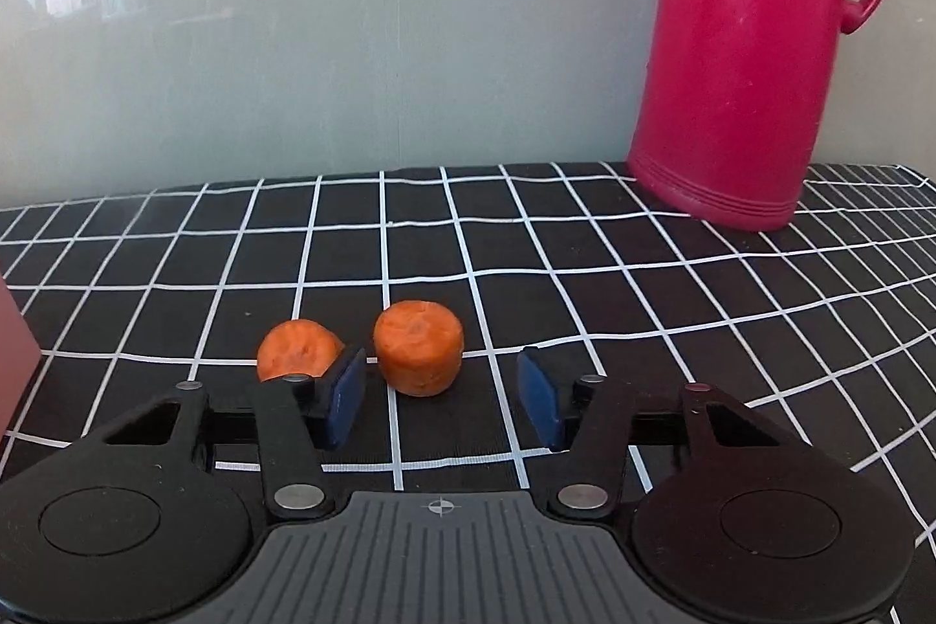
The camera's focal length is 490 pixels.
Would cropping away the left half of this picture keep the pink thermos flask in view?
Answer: yes
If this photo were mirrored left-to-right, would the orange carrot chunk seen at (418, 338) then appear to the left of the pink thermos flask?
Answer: no
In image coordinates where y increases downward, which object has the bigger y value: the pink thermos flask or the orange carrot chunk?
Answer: the orange carrot chunk
